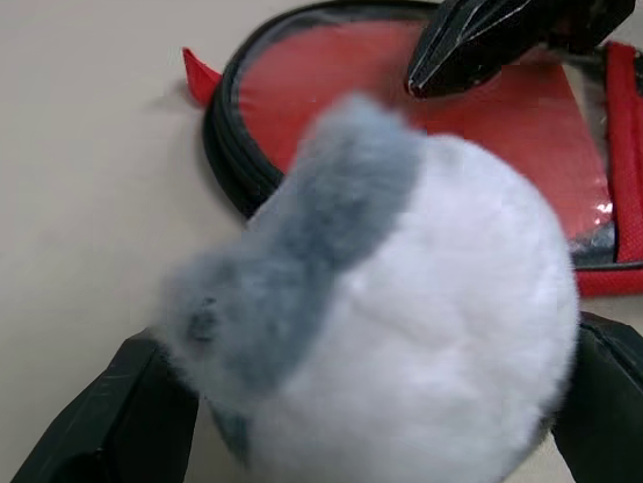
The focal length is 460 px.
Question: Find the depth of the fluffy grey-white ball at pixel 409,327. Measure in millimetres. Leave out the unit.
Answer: 61

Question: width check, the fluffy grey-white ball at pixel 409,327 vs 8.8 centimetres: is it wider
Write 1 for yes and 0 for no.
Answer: 0

